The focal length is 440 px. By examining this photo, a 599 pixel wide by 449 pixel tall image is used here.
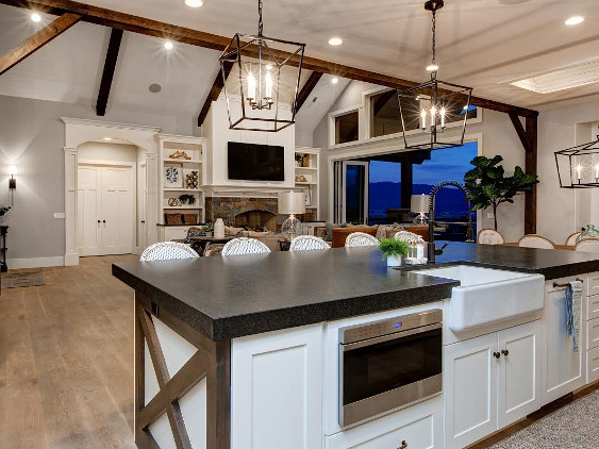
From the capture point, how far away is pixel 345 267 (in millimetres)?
2359

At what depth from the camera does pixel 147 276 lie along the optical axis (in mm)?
2019

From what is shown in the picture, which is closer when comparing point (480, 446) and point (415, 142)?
point (480, 446)

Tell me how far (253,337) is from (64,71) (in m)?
8.84

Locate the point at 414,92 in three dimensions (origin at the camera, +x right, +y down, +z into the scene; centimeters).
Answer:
(88, -101, 335)

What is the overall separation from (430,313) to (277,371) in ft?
2.40

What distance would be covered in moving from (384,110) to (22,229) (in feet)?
25.9

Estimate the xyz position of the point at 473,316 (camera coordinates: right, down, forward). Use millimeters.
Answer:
(759, 400, 1892)

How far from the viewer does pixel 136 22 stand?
3787 mm

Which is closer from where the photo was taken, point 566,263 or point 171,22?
point 566,263

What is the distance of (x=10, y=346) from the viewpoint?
3.84 meters

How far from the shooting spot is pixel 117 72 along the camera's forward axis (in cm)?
873

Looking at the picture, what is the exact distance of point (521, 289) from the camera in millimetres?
2118

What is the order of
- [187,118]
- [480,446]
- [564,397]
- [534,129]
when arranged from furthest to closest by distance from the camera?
[187,118], [534,129], [564,397], [480,446]

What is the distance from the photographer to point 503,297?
2014 mm

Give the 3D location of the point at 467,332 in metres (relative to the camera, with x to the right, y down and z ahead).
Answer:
(0.76, 0.49, 1.98)

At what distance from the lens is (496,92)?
19.8 ft

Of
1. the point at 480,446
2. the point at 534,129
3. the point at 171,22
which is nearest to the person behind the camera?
the point at 480,446

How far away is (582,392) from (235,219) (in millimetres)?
8144

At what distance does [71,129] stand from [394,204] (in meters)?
10.3

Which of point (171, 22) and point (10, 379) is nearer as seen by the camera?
point (10, 379)

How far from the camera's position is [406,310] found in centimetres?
176

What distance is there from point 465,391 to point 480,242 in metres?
4.07
